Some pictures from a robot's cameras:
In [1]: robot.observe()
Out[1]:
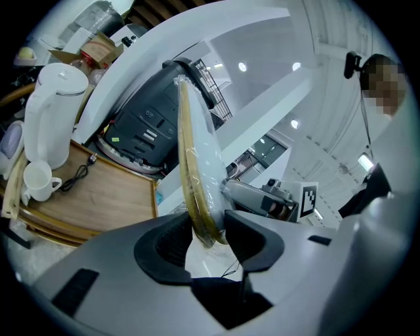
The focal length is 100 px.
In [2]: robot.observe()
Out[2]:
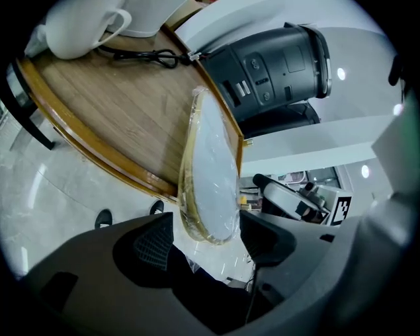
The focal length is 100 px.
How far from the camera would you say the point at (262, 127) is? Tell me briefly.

Close to 87.6 centimetres.

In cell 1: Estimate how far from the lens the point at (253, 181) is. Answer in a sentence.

The camera is 545.5 centimetres from the point at (253, 181).

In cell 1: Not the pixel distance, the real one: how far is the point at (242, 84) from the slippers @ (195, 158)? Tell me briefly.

Close to 629.3 centimetres.

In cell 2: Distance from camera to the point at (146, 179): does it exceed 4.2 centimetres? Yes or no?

Yes

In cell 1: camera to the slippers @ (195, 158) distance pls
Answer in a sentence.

It's roughly 9.2 centimetres from the lens.

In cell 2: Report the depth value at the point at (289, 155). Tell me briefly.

Somewhere near 51.2 centimetres.

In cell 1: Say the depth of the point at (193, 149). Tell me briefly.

9.4 centimetres or so.

